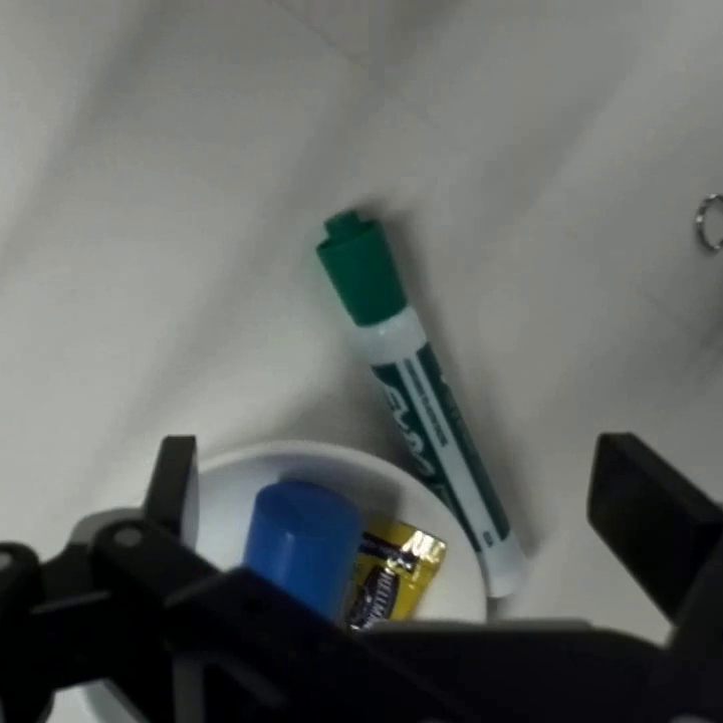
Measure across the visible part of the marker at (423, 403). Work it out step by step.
Physical span ≈ 1.7 cm
Opposite edges: (394, 417), (451, 391)
Span in pixels = √((451 − 394)² + (417 − 391)²) = 63 px
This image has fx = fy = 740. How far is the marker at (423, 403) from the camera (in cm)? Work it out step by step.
Distance from the camera = focal length × physical span ÷ span in pixels = 740 × 1.7 ÷ 63 = 20.0 cm
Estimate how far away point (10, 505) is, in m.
0.21
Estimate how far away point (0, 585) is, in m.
0.10
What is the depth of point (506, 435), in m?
0.22
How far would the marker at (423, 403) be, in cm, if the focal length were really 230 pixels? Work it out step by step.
Distance from the camera = focal length × physical span ÷ span in pixels = 230 × 1.7 ÷ 63 = 6.2 cm
